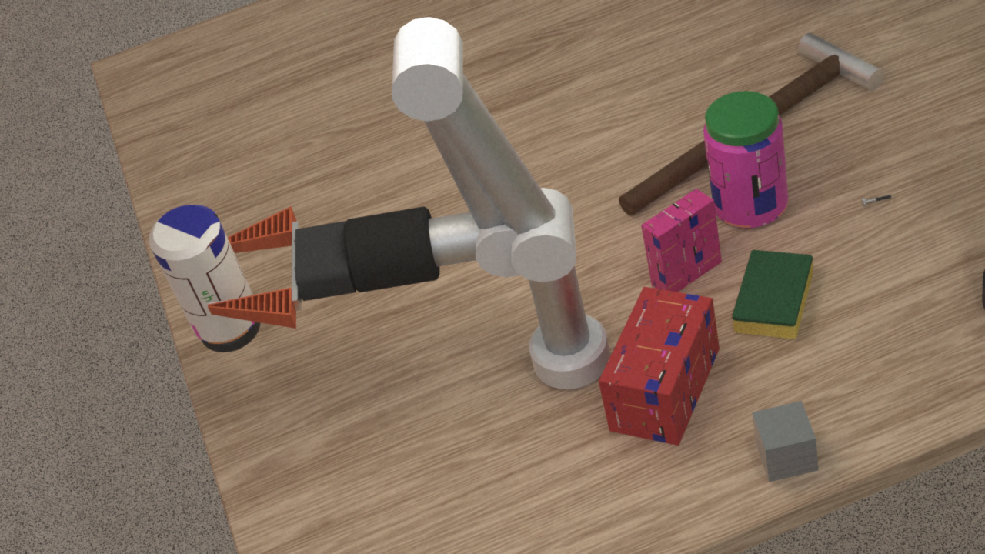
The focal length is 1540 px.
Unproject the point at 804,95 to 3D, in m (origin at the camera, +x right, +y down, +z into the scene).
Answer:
(0.356, -0.208, 1.753)

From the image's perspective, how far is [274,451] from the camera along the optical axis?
154.3 centimetres

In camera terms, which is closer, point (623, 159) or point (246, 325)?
point (246, 325)

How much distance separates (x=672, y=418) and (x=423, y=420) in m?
0.26

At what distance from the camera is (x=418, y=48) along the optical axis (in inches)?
49.86

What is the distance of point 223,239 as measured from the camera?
1411 millimetres

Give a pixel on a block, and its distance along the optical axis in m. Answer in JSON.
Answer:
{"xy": [785, 441], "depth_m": 1.371}

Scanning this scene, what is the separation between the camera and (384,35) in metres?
2.02

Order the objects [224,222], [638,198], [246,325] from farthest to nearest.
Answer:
[224,222] → [638,198] → [246,325]

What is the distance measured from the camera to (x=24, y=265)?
3143 millimetres

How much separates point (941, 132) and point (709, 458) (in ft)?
1.66

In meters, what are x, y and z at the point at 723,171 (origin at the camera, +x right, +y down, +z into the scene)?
(0.239, -0.108, 1.586)

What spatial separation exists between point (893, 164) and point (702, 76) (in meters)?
0.28

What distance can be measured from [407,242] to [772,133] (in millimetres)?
409

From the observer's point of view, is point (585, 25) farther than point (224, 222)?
Yes

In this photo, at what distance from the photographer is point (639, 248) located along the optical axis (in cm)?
164.7

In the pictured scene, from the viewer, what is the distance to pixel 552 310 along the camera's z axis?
1.47 meters

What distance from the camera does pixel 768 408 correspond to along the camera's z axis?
1400 millimetres
